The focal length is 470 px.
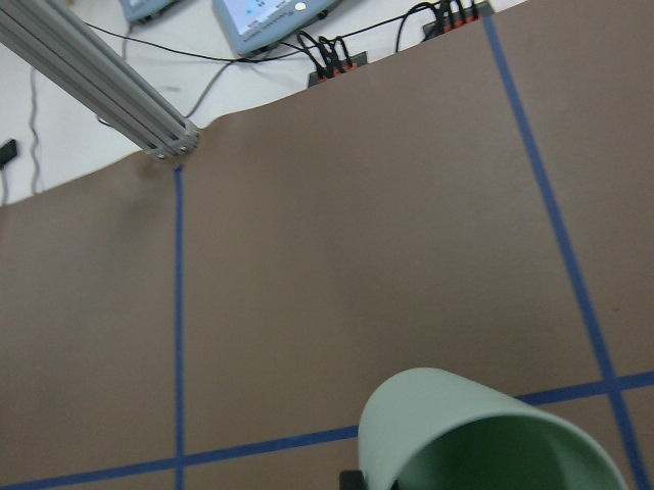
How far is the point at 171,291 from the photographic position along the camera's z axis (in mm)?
574

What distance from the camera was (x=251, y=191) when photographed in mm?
575

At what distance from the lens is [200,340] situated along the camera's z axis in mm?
532

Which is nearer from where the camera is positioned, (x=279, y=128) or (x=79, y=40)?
(x=79, y=40)

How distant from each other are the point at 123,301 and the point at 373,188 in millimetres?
351

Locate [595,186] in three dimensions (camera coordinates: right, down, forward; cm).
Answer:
(23.6, -5.0, 41.4)

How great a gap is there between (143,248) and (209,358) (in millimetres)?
192

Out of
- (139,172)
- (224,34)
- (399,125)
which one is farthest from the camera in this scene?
(224,34)

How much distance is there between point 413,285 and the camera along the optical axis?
1.484 feet

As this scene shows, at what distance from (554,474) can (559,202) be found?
30.2cm

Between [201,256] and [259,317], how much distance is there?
4.69 inches

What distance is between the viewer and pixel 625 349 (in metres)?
0.365

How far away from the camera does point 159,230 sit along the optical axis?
0.617m

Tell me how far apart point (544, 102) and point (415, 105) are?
130mm

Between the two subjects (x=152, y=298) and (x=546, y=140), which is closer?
(x=546, y=140)

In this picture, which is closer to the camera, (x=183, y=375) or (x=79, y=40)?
(x=79, y=40)

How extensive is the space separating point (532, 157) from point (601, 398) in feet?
0.717

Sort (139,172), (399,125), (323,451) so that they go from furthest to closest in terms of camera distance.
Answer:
(139,172) → (399,125) → (323,451)

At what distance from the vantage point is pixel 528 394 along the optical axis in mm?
382

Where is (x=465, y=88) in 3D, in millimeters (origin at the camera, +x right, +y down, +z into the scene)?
(147, -165, 501)

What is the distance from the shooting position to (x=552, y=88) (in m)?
0.461

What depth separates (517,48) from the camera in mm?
491

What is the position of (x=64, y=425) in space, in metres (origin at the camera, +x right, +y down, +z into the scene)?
(-0.319, 0.221, 0.571)
